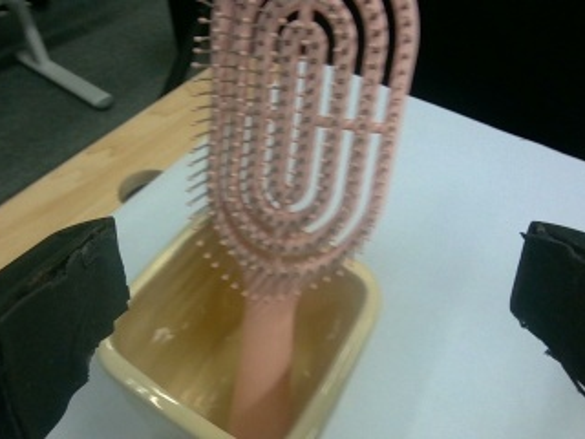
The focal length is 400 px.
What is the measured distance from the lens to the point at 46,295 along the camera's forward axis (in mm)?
63

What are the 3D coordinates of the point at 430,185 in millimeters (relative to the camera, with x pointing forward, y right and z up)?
(350, 120, 29)

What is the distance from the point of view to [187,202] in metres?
0.32

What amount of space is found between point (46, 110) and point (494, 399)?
1.58m

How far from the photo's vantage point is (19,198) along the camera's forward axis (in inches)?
13.12

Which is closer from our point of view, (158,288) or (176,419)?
(176,419)

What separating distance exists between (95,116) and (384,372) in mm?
1425

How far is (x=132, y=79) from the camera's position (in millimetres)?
1522

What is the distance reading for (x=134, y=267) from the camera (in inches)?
10.91

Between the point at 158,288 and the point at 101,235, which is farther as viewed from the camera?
the point at 158,288

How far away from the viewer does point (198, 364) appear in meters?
0.22

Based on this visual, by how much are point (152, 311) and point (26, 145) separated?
1385 mm

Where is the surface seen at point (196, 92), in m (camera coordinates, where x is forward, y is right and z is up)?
(0.445, -0.109, 0.144)

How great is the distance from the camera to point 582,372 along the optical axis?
74 millimetres

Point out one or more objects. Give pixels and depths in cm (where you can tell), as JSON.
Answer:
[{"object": "brush", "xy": [308, 149]}, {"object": "cup", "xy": [350, 366], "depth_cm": 13.5}]

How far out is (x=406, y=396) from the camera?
236mm

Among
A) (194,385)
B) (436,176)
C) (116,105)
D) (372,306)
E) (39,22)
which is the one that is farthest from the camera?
(39,22)

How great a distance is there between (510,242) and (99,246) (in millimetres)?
317
